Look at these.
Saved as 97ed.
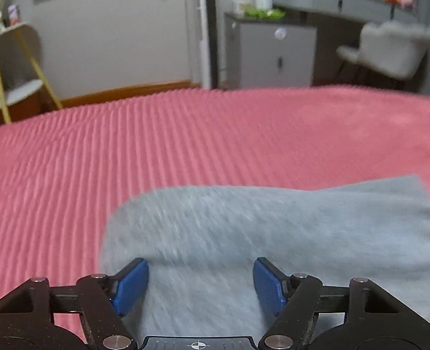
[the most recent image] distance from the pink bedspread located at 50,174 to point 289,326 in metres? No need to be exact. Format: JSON {"result_m": 0.34}
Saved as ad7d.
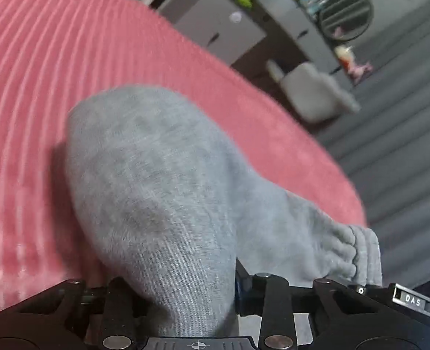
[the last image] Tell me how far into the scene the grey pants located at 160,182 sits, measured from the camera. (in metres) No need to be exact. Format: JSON {"result_m": 0.11}
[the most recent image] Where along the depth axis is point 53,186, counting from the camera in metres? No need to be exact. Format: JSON {"result_m": 0.14}
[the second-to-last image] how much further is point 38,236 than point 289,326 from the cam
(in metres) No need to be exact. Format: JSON {"result_m": 0.17}
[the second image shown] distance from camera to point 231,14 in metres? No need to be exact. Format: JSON {"result_m": 1.23}
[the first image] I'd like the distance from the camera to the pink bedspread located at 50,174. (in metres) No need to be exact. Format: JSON {"result_m": 0.31}
